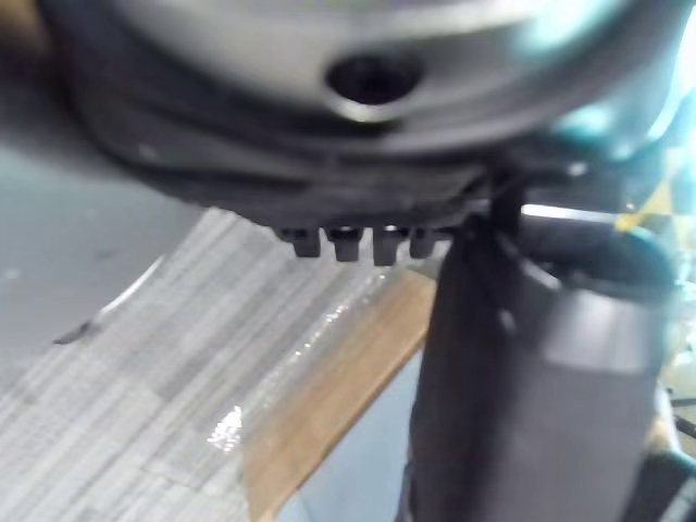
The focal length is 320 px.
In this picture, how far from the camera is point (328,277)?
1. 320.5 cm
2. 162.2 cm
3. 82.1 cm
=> 3.
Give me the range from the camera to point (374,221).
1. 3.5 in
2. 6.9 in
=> 1.
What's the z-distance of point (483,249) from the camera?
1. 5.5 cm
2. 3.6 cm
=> 1.
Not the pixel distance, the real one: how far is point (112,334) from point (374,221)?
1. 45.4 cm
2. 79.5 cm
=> 2.
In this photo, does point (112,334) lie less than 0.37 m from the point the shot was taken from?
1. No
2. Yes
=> 1.
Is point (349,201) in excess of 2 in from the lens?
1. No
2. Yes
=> 2.
